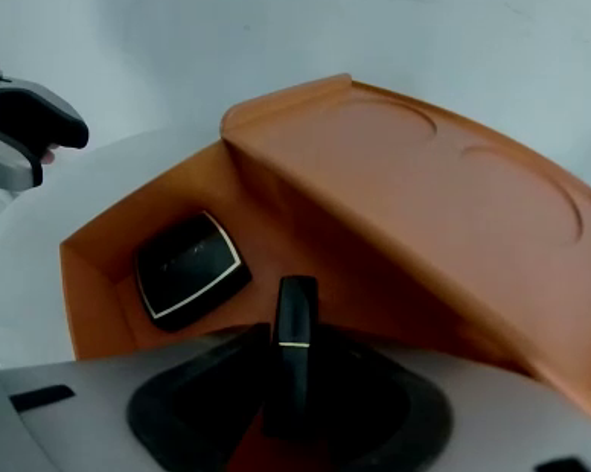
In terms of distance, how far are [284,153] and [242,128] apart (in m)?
0.045

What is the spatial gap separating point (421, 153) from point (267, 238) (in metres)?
0.113

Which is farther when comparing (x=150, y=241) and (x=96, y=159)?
(x=96, y=159)

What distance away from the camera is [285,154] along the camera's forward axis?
123 millimetres

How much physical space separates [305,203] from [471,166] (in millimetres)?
95

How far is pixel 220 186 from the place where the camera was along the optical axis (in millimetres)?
170

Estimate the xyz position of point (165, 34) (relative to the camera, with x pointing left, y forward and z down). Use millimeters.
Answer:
(204, 252, -310)

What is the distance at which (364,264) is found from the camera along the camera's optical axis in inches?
4.51

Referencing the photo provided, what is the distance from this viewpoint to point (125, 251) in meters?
0.139

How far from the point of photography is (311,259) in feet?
0.488

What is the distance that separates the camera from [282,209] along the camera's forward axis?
0.492 feet

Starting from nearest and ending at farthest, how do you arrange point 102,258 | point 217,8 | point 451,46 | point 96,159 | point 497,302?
point 497,302 → point 102,258 → point 451,46 → point 217,8 → point 96,159

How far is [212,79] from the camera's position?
30.3 centimetres

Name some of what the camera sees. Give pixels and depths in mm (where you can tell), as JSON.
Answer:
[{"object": "orange cardboard box", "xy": [81, 287], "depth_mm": 103}, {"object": "thin gold band", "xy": [294, 344]}]

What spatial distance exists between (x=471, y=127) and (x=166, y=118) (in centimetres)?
47.5

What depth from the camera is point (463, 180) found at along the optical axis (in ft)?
0.329

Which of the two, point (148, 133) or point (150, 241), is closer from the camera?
point (150, 241)

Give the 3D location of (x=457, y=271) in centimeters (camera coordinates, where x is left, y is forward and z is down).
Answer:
(-5.7, 7.2, 1.3)
